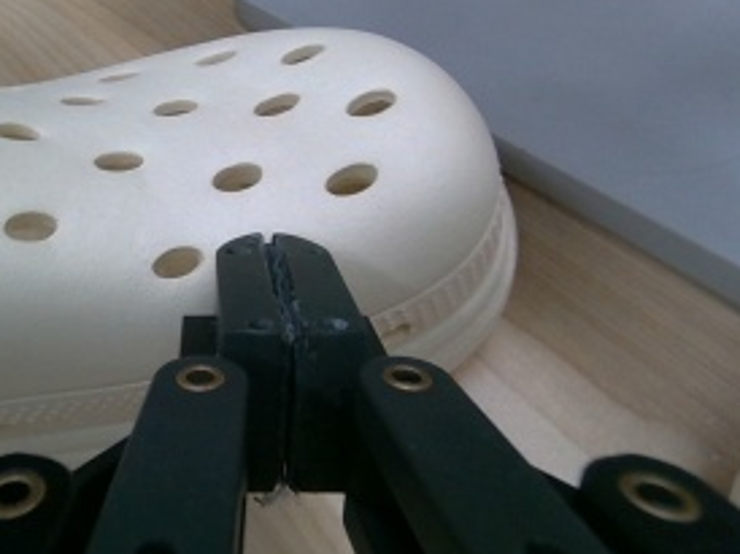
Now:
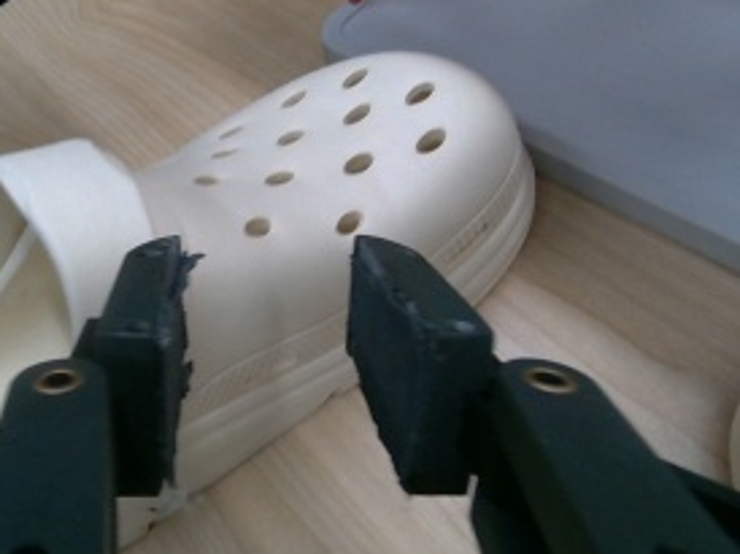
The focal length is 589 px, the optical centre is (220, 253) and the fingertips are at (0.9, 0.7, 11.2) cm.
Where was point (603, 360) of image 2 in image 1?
[557, 403]
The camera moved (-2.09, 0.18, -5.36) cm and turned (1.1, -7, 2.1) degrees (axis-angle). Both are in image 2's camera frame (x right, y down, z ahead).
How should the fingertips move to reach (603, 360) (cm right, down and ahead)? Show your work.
In image 1: (557, 403)
Lens distortion: small
With the camera's turn undone = (557, 403) rotated by (-1.1, 7, -2.1) degrees = (669, 413)
Disparity in x = 669 - 603 = 66 px
Pixels from centre = 669 - 220 = 449 px
Depth = (focal length * move right - pixels from centre * move ahead) / disparity = (589 * (-2.09) - 449 * (-5.36)) / 66 = (-1231.01 - (-2406.64)) / 66 = 1175.63 / 66 = 17.8 cm
Right of the camera ~ 11.7 cm
Down from the camera ~ 3.3 cm
Offset = (right, down, depth) - fingertips = (11.7, 3.3, 17.8) - (0.9, 0.7, 11.2) = (10.8, 2.6, 6.6) cm
Between the fingers? no
